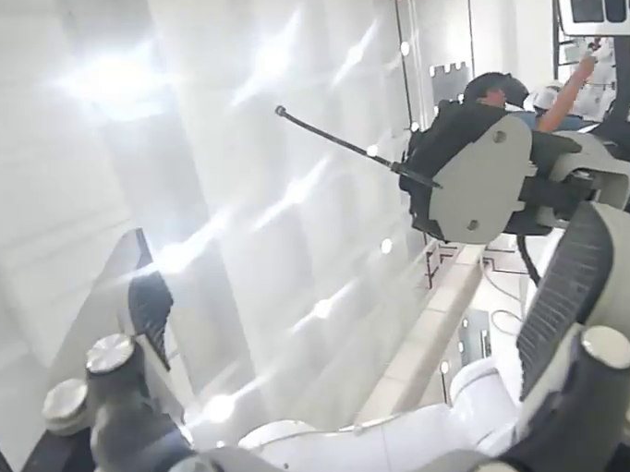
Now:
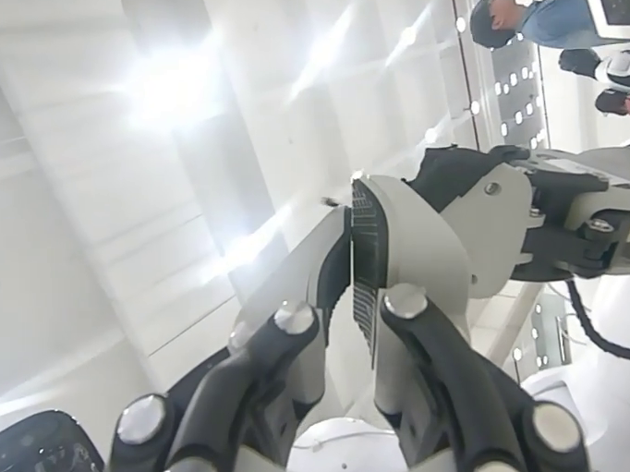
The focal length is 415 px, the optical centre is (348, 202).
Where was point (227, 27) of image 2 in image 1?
[170, 25]
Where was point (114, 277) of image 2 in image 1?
[21, 284]
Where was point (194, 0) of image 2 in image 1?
out of view
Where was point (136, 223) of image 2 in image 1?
[52, 224]
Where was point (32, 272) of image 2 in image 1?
out of view
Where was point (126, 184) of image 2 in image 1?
[43, 181]
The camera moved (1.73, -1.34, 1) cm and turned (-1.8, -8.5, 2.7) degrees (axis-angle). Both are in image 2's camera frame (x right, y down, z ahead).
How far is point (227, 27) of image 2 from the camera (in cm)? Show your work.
Same point in image 1: (170, 25)
Lens distortion: small
Corrected for the turn = (170, 25) rotated by (1.8, 8.5, -2.7) degrees = (229, 26)
Shift in x = 229 - 227 = 2 px, too small to triangulate
Depth by eye: about 471.2 cm
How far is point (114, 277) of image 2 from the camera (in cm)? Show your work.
Same point in image 1: (21, 284)
Lens distortion: small
Corrected for the turn = (21, 284) rotated by (1.8, 8.5, -2.7) degrees = (116, 276)
Shift in x = 116 - 114 = 2 px, too small to triangulate
Depth by eye: about 415.3 cm
